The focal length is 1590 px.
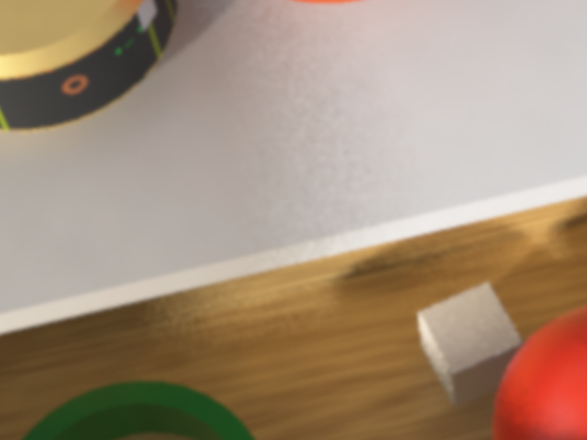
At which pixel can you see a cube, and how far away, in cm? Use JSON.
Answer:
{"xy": [469, 341], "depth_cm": 52.1}

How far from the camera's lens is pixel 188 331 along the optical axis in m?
0.567

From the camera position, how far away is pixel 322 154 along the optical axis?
459mm

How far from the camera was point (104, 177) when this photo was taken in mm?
464

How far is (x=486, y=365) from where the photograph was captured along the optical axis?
521mm

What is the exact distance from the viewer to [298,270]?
55.8 centimetres
